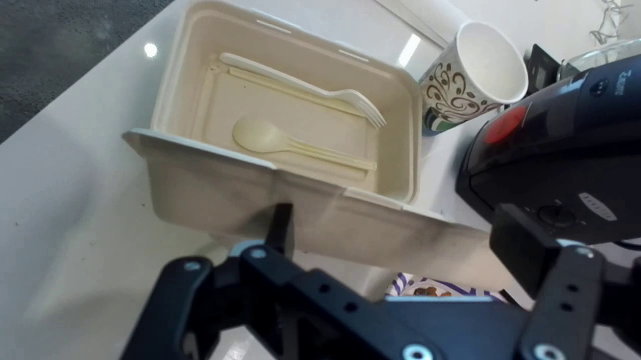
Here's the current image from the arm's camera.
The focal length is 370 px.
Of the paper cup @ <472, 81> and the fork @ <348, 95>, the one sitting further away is the fork.
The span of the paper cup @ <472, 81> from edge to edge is 3.8 inches.
